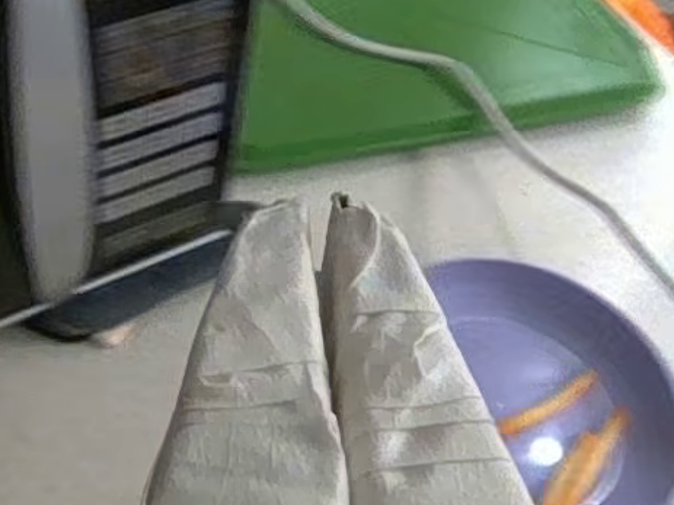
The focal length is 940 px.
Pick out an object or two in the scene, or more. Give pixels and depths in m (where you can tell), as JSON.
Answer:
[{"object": "grey cable", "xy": [600, 205]}, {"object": "food sticks", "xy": [583, 463], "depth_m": 0.549}, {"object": "button panel", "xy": [166, 51], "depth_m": 0.408}, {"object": "green board", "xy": [435, 5], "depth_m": 0.790}]

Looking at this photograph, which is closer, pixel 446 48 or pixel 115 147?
pixel 115 147

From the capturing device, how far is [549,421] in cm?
57.0

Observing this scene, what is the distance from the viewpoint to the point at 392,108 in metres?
0.705

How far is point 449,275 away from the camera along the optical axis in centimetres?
60.0

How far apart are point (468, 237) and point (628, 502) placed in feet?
0.684

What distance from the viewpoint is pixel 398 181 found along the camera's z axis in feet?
2.224

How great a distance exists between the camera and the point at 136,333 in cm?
55.4

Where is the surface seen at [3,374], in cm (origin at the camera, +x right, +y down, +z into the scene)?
(-19.3, 7.0, 52.1)

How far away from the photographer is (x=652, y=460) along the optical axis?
54.3cm

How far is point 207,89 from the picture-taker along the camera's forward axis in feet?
1.463

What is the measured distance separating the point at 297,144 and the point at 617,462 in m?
0.294

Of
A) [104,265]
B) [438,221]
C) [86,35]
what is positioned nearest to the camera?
[86,35]

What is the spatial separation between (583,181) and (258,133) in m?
0.230

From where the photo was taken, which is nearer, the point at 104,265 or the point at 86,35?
the point at 86,35

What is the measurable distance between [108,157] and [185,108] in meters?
0.044

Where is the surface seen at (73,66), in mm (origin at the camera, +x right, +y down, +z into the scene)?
(-110, -77, 382)

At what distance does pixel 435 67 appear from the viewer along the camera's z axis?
73.6 cm
